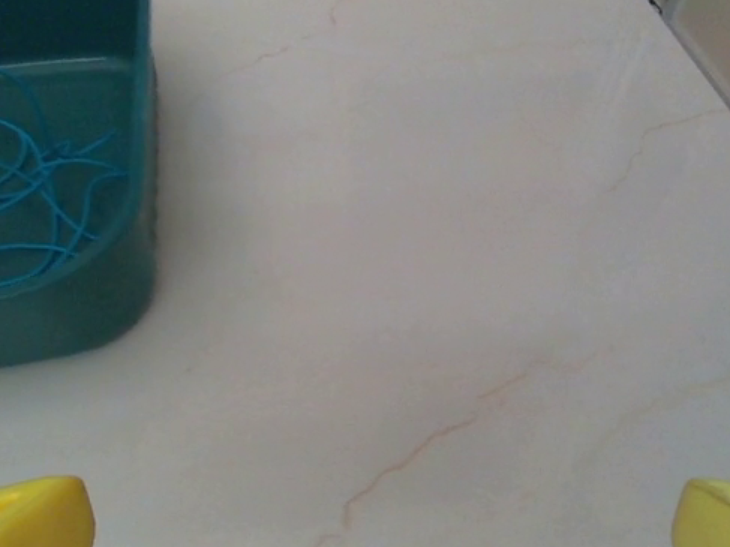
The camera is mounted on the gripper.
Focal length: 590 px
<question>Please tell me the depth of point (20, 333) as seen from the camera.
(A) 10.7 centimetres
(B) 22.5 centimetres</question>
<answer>B</answer>
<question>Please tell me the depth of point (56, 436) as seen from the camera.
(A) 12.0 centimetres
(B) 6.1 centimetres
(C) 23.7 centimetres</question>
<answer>C</answer>
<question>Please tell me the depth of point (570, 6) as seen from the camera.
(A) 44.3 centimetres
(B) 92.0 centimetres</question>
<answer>A</answer>
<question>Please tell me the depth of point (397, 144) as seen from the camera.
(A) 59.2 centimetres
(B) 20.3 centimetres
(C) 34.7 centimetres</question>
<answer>C</answer>
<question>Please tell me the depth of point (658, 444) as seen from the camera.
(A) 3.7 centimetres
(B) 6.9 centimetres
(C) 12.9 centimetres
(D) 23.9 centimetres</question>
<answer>D</answer>
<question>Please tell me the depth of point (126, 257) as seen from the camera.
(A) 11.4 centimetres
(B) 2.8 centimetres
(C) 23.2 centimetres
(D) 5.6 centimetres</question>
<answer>C</answer>
